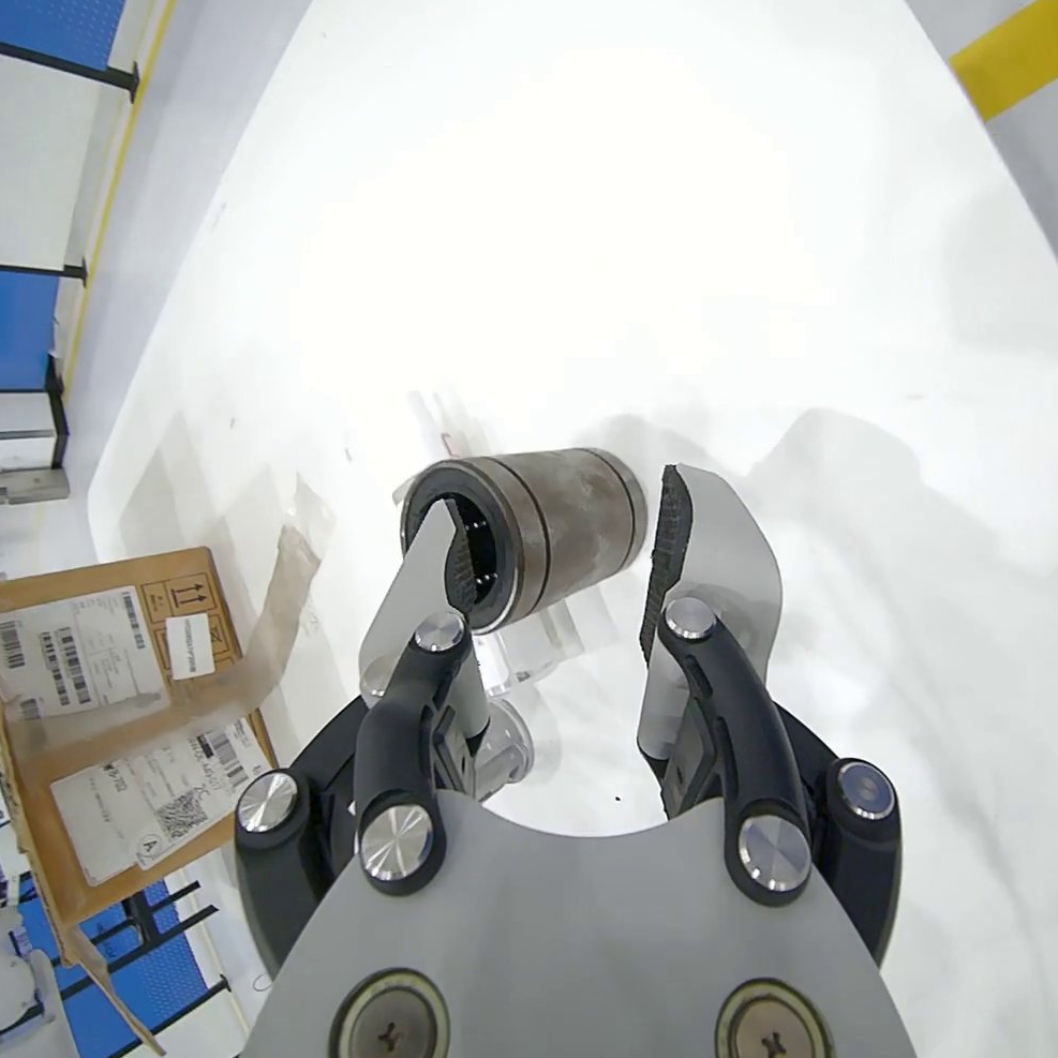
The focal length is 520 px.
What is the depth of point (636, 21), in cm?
16.4
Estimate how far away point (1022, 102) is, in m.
0.61
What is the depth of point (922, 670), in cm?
14.4
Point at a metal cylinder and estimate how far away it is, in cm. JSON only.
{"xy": [544, 524], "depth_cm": 14.8}
